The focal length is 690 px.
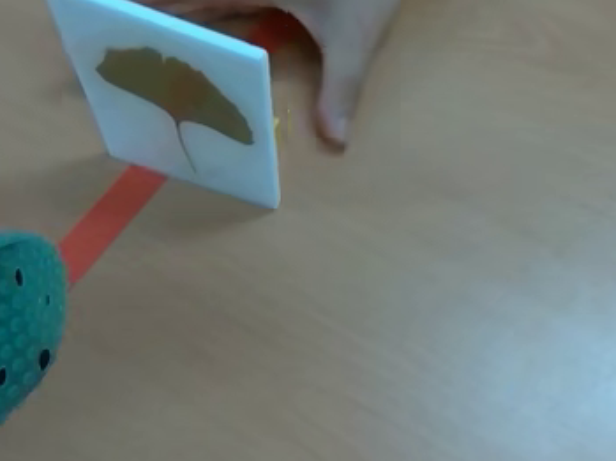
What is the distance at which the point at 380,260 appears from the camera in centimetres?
31.8

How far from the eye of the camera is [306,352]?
29.9 cm

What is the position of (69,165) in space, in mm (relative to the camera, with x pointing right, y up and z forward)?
(-115, 32, 358)

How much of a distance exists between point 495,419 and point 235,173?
15.8cm

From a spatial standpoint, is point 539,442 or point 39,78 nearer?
point 539,442

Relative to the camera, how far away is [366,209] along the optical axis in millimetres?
332

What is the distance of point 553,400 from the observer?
0.279 metres

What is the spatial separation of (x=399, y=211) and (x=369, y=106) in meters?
0.065

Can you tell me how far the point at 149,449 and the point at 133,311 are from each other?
2.42 inches

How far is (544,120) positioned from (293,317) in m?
0.166

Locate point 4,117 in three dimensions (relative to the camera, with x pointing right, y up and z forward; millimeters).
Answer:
(-152, 57, 376)

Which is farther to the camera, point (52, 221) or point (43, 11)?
point (43, 11)

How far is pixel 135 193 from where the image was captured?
0.346 m

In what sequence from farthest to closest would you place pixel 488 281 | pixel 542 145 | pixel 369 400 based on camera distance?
pixel 542 145 > pixel 488 281 > pixel 369 400

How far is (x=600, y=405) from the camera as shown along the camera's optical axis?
0.904ft

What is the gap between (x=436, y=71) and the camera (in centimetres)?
37.2

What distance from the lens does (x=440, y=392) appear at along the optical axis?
285mm

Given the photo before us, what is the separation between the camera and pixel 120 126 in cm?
32.8

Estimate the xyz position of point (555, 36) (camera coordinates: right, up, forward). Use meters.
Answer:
(0.140, 0.111, 0.379)

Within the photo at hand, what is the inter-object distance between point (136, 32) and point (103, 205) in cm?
10.3

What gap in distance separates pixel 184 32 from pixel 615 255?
0.211 m

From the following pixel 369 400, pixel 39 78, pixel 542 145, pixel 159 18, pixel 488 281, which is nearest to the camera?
pixel 159 18
